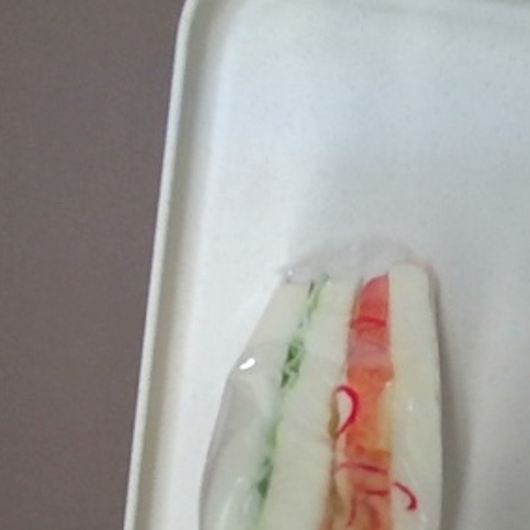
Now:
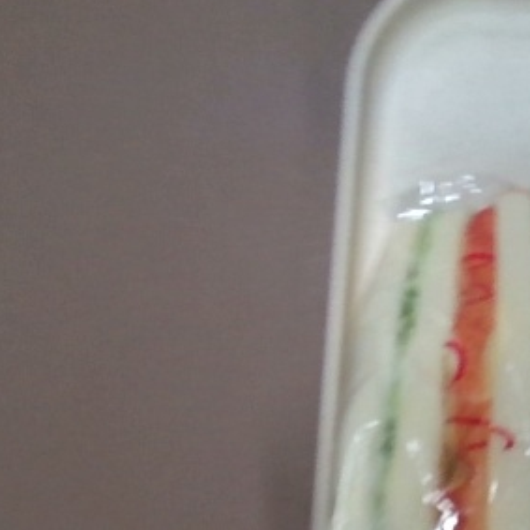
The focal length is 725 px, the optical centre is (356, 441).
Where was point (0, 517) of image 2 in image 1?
out of view
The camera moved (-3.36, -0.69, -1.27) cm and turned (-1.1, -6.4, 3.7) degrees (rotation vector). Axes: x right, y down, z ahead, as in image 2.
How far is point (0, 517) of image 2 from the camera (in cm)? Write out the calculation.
Same point in image 1: out of view, so can't triangulate
Depth by eye ≈ 29.8 cm
